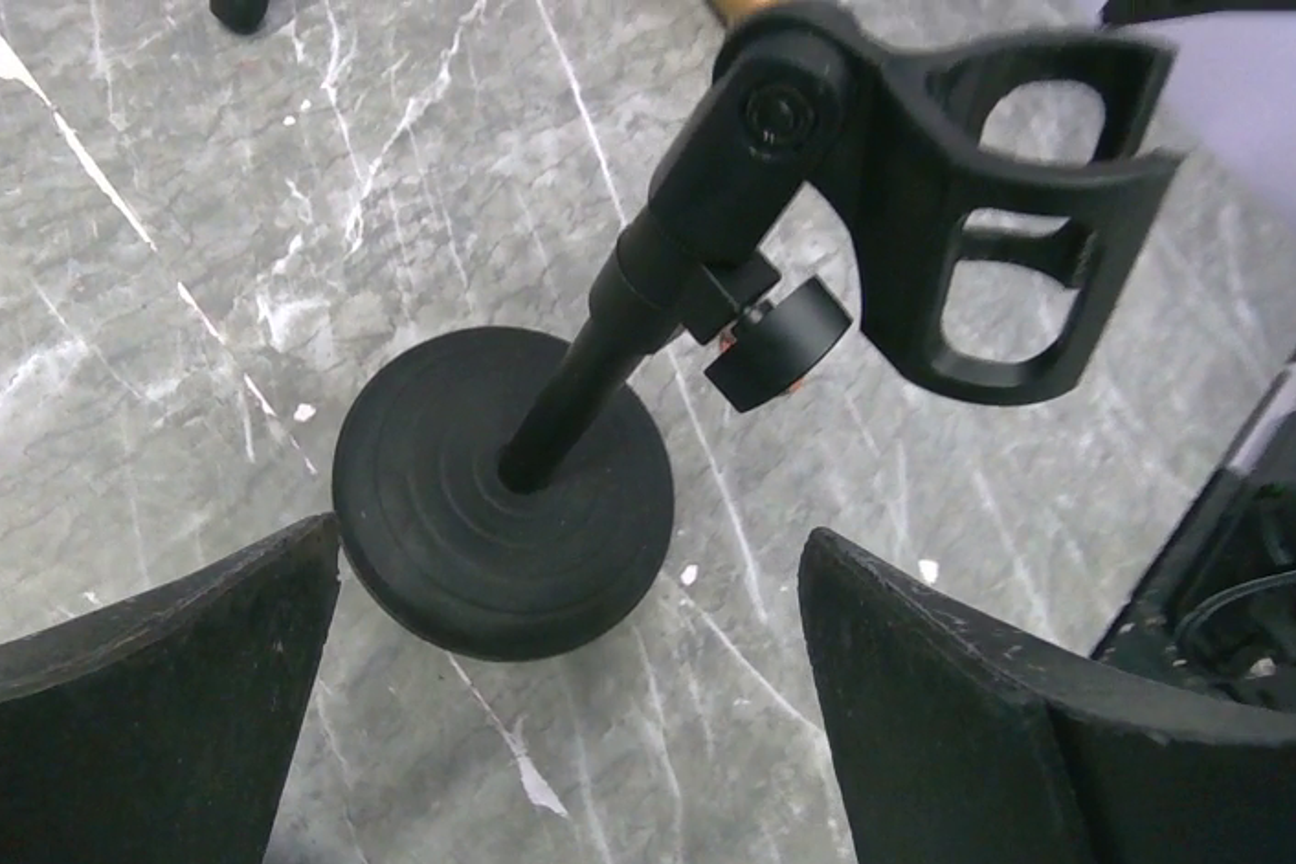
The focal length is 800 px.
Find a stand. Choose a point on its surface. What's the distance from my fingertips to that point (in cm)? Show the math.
Where the fingertips would meet: pixel (567, 538), depth: about 14.9 cm
Stand: pixel (502, 472), depth: about 25.0 cm
Forward = object depth - fingertip depth = 25.0 - 14.9 = 10.1 cm
Right of the fingertips: about -2.5 cm
Down from the fingertips: about -0.9 cm
Total distance = sqrt(forward^2 + right^2 + down^2) = sqrt(10.1^2 + (-2.5)^2 + (-0.9)^2) = 10.4 cm
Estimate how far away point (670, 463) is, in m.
0.298
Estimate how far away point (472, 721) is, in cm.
24.1
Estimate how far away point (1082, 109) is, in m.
0.491
